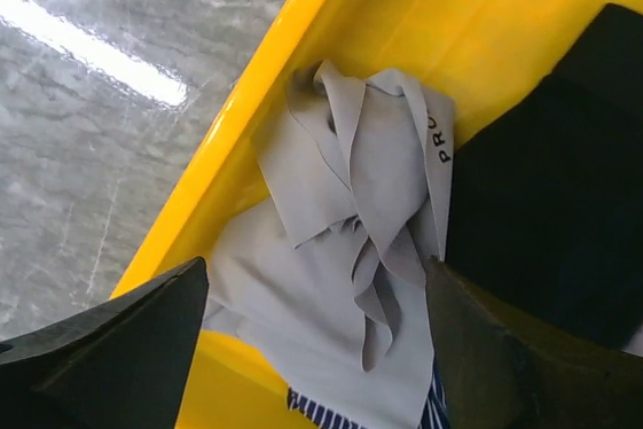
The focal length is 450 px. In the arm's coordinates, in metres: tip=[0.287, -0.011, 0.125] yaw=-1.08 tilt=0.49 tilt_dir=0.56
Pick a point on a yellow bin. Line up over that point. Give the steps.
Yellow bin: at (477, 17)
Spot straight below the gripper: (323, 205)
Offset right in the image ≈ 0.073 m
Offset up in the image ≈ 0.079 m
Image right, in the arm's axes = (cos(yaw), sin(yaw)) = (cos(-1.08), sin(-1.08)) = (0.471, -0.882)
Image up, in the arm's axes = (-sin(yaw), cos(yaw)) = (0.882, 0.471)
Move = offset right * image right + offset up * image up = 0.073 * (0.471, -0.882) + 0.079 * (0.882, 0.471) = (0.104, -0.027) m
Target = tip + move = (0.287, -0.011) + (0.104, -0.027) = (0.391, -0.038) m
Length of the move = sqrt(0.104^2 + (-0.027)^2) = 0.107 m
Already lined up (within 0.02 m)? 0.107 >= 0.02, so no
